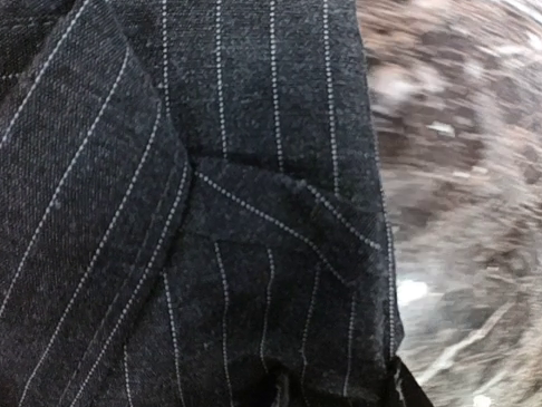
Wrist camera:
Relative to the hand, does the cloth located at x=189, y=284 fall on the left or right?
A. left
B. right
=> A
